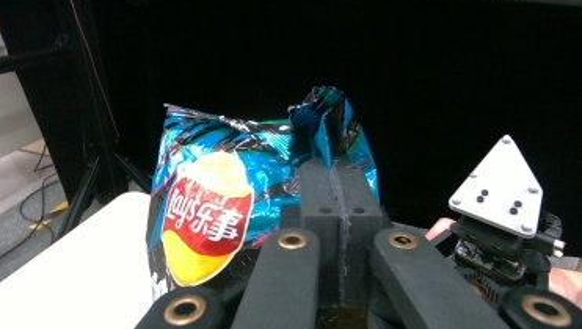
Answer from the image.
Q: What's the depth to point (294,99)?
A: 126.5cm or so.
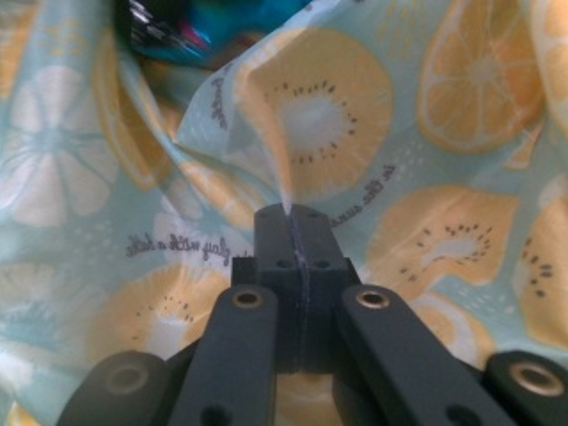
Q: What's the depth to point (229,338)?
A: 5.9cm or so.
